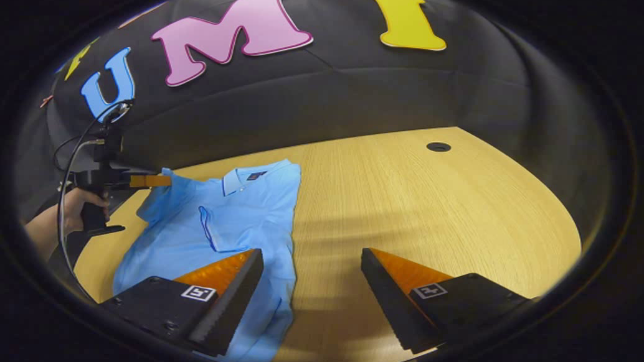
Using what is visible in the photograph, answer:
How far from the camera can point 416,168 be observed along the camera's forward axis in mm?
315

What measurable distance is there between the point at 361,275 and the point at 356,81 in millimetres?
440

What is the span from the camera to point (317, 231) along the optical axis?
0.772 ft

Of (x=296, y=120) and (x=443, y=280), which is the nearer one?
(x=443, y=280)

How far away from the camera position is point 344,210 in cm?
26.1

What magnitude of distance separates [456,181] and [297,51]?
43.4 cm

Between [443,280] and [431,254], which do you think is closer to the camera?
[443,280]

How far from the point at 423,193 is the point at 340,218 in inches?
5.29

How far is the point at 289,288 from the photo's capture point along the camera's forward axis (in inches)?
6.24

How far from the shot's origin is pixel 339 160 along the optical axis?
15.75 inches

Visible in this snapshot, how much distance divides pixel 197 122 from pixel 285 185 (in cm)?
39.0

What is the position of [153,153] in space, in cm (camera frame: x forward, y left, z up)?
(51.5, 68.7, 13.5)

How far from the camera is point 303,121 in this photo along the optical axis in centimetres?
48.7

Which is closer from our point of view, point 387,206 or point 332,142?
point 387,206

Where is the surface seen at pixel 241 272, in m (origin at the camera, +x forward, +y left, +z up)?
(0.100, 0.051, -0.067)

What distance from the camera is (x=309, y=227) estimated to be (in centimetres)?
24.2

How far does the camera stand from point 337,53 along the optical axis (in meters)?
0.320

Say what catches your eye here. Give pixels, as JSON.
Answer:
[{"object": "shirt", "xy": [220, 226]}, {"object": "collar", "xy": [249, 176]}]
